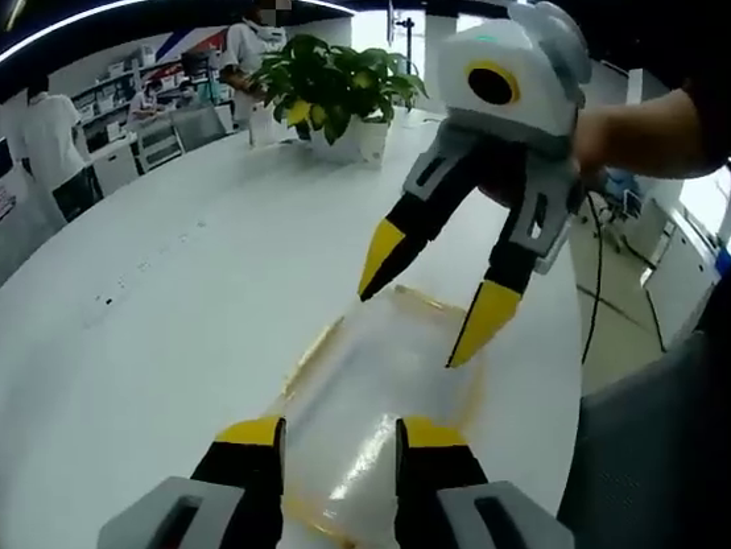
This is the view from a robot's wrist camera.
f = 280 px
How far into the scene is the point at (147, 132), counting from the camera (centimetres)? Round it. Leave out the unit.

189

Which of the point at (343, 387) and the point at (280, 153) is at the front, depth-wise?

point at (343, 387)

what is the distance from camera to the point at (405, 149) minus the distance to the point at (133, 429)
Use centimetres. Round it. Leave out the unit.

60

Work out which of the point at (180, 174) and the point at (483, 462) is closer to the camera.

point at (483, 462)

